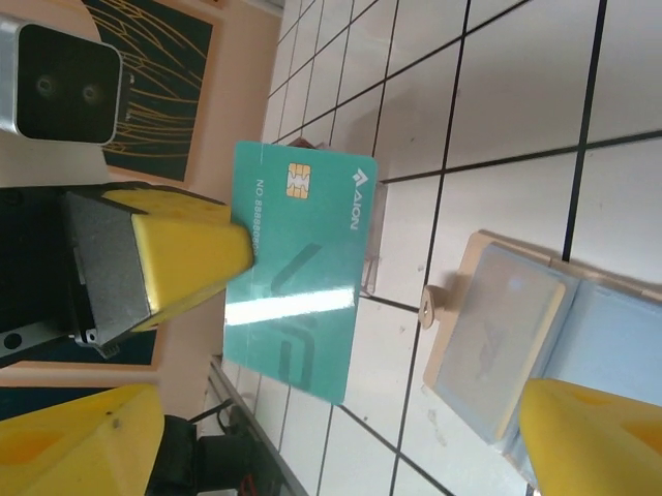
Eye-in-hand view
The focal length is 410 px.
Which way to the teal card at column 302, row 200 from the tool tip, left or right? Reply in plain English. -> To reach the teal card at column 302, row 200, the hand has to go left.
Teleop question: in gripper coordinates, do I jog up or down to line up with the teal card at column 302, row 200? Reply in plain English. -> For pointing at the teal card at column 302, row 200, the required vertical shift in the end effector's frame is up.
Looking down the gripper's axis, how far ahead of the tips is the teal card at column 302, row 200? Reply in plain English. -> The teal card at column 302, row 200 lies ahead of the gripper tips, along the gripper axis, by 6.0cm.
